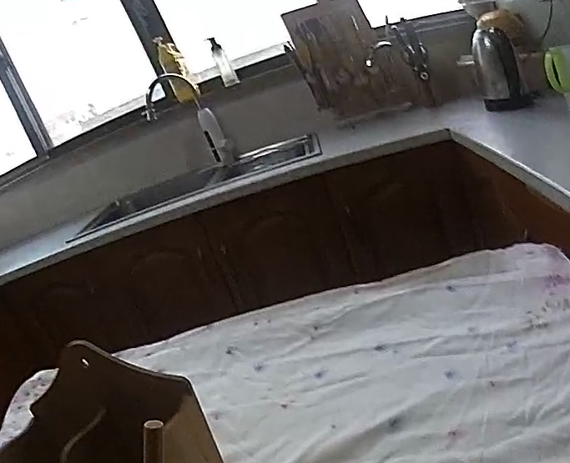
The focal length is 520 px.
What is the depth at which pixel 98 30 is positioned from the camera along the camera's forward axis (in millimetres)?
1895

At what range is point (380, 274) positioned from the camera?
140.3 centimetres

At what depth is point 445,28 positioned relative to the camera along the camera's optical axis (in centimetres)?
168.3

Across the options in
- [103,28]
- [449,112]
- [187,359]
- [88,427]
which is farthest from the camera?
[103,28]

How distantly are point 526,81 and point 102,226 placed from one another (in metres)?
1.37

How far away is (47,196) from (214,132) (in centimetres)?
81.5

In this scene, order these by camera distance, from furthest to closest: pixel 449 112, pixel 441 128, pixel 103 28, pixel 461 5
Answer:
1. pixel 103 28
2. pixel 461 5
3. pixel 449 112
4. pixel 441 128

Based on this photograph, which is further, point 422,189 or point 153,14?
point 153,14

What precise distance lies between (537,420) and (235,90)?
64.32 inches

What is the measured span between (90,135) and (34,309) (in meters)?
0.79

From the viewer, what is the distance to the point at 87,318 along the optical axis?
4.773 ft

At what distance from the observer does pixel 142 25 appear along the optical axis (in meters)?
1.87

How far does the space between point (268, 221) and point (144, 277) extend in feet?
1.27

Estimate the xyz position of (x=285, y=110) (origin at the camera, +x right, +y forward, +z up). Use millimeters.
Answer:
(16, 1833, 438)

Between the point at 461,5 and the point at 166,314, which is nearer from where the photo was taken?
the point at 166,314

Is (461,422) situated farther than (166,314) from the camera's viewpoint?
No

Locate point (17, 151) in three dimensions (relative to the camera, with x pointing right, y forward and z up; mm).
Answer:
(-1135, 2034, 404)

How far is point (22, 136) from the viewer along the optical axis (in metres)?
2.02

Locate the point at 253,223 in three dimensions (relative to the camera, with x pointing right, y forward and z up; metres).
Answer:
(-0.083, 1.371, 0.022)

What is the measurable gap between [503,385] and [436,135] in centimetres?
95.8

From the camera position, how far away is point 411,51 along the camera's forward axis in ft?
5.14

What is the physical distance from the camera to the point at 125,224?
1.38 meters

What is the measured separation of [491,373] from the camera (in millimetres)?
442
